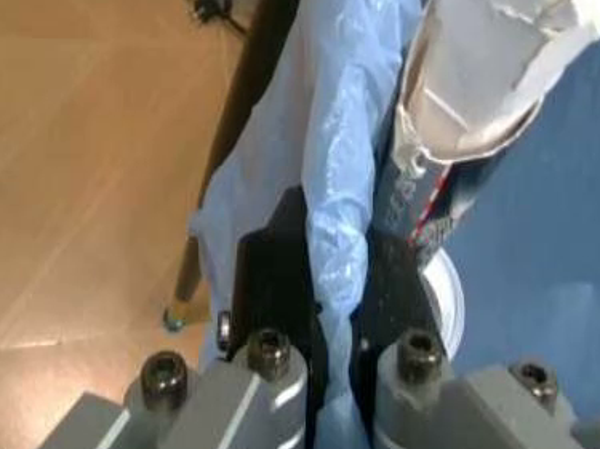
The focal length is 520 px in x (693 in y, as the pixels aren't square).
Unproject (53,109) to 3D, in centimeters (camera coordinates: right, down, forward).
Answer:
(-41.5, -14.6, 85.1)

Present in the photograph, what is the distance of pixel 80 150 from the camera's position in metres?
0.85

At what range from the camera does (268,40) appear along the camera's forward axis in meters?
0.39

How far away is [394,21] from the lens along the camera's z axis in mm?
117

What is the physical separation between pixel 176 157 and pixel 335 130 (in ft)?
2.68

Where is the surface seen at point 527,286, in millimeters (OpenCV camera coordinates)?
(109, 22, 256)

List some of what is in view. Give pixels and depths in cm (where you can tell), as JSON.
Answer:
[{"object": "torn white carton", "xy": [500, 11]}, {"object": "blue bag", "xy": [346, 154], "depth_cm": 10.7}]

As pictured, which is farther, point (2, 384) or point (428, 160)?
point (2, 384)

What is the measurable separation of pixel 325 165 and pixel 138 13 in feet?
3.06

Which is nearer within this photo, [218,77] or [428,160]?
[428,160]

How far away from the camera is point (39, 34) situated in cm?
87.5

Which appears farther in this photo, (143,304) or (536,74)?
(143,304)

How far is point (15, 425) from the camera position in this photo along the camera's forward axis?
72.3 centimetres

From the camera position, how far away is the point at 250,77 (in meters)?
0.42

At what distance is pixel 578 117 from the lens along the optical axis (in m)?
0.22

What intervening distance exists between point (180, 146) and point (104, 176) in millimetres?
133

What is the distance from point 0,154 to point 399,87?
0.85 meters

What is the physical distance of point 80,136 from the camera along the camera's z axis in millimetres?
853
